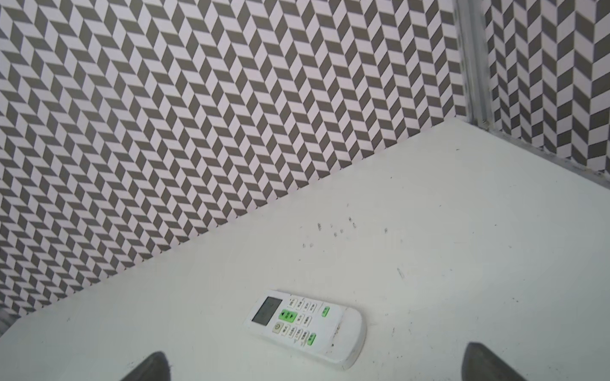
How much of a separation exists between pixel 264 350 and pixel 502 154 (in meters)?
0.389

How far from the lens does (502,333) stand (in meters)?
0.223

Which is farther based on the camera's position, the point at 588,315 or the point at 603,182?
the point at 603,182

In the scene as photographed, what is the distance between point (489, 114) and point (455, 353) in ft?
1.528

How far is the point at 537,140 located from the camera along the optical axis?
1.485 ft

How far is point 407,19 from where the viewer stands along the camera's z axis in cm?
49.9

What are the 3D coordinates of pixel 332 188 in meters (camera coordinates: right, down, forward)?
(0.054, -0.002, 0.534)

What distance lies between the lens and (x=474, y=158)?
42.1 centimetres

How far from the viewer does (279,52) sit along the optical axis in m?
0.512

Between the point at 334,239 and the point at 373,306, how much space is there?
0.127 m

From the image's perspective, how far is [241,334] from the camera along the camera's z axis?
33.5 cm

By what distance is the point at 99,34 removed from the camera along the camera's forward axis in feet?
1.569

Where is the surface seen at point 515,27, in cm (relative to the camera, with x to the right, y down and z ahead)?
(29.9, -21.7, 41.8)

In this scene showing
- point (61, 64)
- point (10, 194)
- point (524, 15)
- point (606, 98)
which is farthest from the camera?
point (10, 194)

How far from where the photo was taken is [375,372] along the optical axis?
9.41 inches

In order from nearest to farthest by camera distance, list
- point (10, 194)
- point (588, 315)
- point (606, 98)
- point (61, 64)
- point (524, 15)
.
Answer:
point (588, 315), point (606, 98), point (524, 15), point (61, 64), point (10, 194)

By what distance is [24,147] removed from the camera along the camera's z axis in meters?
0.544

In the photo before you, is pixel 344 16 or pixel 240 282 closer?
pixel 240 282

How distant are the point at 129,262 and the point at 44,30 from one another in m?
0.442

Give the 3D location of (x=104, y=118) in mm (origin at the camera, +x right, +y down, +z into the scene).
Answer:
(-373, -124, 533)

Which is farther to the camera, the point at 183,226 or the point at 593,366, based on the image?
the point at 183,226

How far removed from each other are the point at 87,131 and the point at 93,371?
1.279 feet

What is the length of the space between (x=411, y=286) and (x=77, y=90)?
61.4 centimetres
